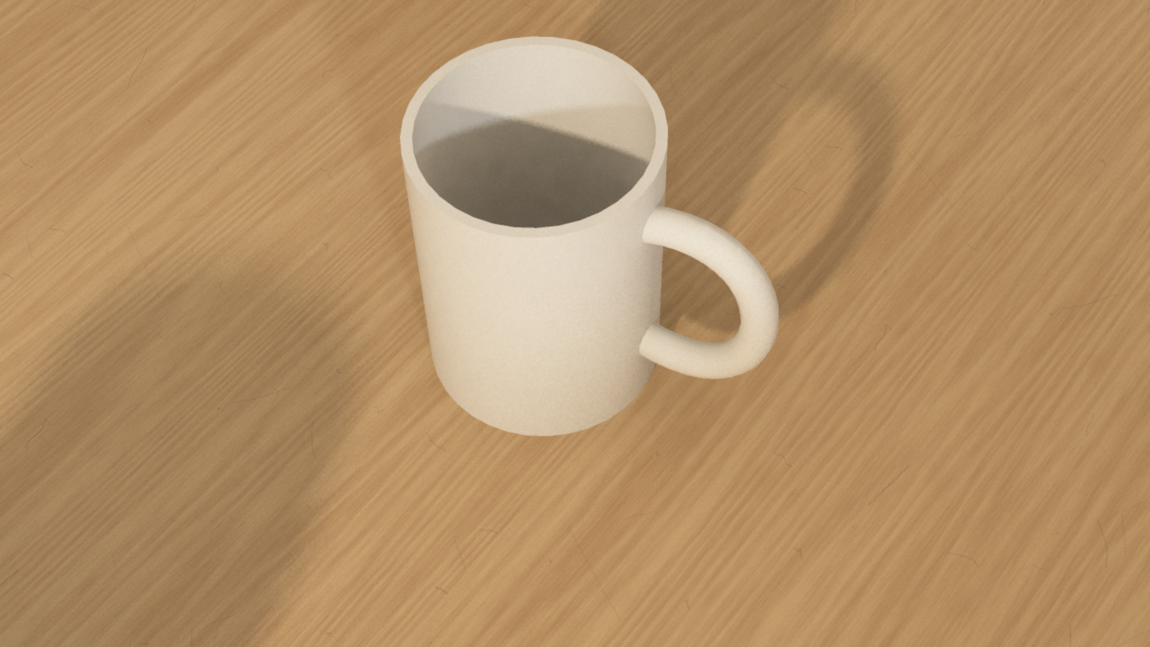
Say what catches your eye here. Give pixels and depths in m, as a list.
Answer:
- mug [571,286]: 0.420 m

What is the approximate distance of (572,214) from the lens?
49.5 centimetres

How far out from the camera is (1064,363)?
488 millimetres

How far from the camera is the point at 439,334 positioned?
0.46m

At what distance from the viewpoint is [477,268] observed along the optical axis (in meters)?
0.42

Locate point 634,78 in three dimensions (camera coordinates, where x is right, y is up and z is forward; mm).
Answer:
(15, 63, 431)

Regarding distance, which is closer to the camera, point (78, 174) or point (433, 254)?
point (433, 254)

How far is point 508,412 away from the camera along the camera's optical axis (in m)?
0.47

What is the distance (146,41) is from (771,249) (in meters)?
0.23

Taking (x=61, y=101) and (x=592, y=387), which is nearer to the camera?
(x=592, y=387)

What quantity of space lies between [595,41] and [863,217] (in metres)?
0.11

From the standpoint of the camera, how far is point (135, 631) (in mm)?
443

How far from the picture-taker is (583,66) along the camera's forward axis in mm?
441

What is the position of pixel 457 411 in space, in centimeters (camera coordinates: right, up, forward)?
(-3.4, -2.5, 48.1)

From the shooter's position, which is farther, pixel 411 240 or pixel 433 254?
pixel 411 240

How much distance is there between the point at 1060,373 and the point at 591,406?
0.14 meters

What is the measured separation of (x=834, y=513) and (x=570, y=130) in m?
0.13

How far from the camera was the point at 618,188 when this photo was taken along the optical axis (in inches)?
18.59
